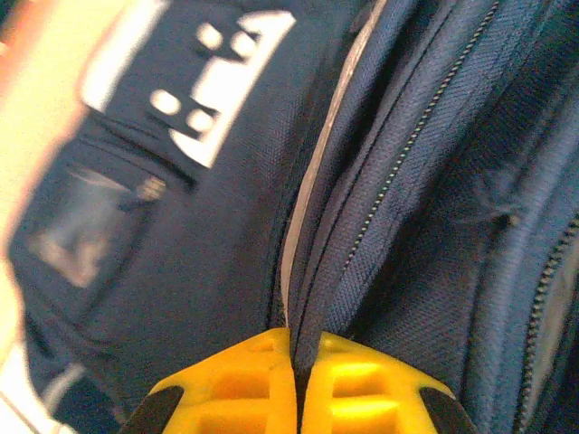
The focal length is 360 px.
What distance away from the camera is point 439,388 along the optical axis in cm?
6.5

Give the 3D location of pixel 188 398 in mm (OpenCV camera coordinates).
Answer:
(-17, 31, 61)

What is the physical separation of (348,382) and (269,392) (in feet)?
0.059

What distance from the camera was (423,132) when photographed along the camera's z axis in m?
0.079

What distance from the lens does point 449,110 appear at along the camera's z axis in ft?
0.260

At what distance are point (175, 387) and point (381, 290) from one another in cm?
5.1

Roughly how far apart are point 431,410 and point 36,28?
0.429 m

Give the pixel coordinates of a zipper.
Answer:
(363, 230)

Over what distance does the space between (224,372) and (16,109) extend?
381 millimetres

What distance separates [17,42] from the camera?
0.322m

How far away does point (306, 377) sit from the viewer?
0.068 m

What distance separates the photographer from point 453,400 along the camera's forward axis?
0.061 meters

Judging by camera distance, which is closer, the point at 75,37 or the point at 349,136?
the point at 349,136

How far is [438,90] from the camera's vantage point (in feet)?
0.253

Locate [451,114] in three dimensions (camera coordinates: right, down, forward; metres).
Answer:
(0.037, -0.024, 0.080)

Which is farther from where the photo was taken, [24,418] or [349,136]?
[24,418]

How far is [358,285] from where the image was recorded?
3.34 inches

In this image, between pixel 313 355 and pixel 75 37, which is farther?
pixel 75 37
